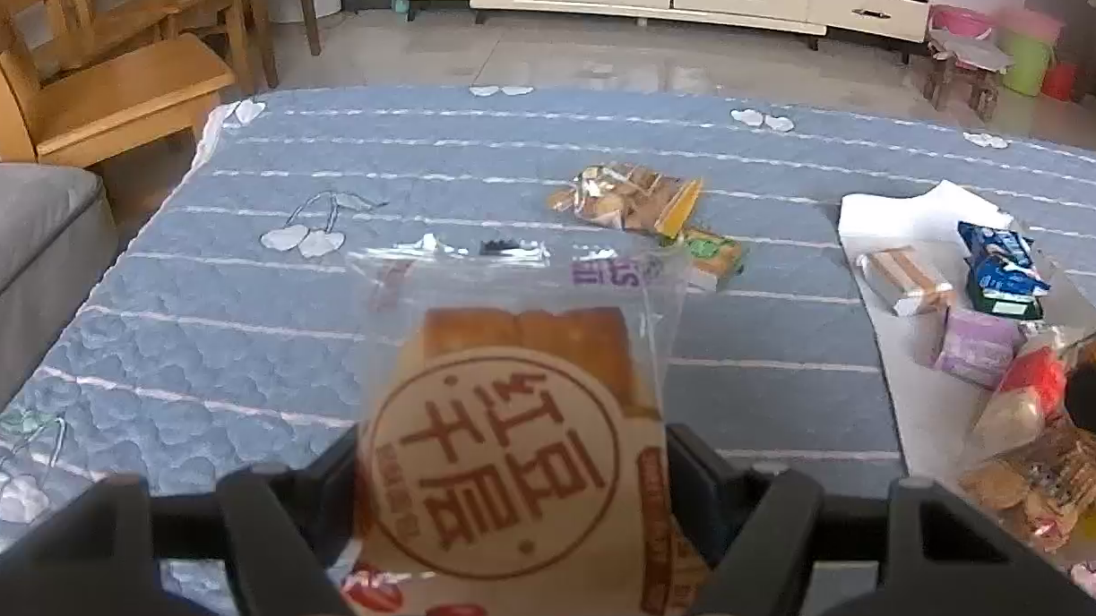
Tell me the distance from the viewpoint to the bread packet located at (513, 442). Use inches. 4.2in
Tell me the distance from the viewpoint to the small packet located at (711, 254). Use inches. 16.4in
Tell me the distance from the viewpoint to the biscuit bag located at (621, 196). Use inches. 17.4in
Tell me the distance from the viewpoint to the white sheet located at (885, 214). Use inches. 18.0in
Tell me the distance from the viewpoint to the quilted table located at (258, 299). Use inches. 16.0in
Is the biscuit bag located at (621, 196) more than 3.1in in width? no
